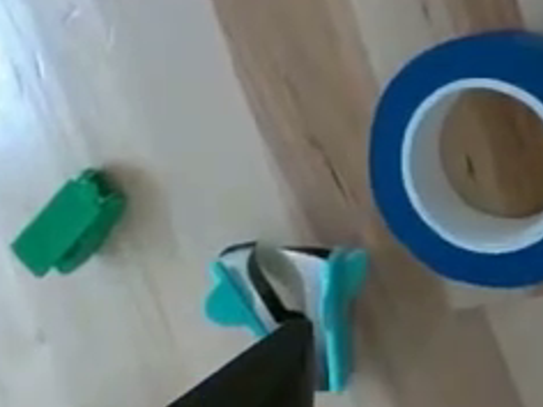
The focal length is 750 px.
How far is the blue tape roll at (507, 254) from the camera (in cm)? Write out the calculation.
True size ≈ 6.2 cm
Edge pixels: (499, 33), (499, 286)
Size in pixels = 286 − 33 = 253 px
Distance from the camera = focal length × true size ÷ size in pixels = 750 × 6.2 ÷ 253 = 18.4 cm
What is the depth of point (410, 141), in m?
0.186
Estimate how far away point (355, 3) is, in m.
0.207
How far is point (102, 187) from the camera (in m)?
0.261
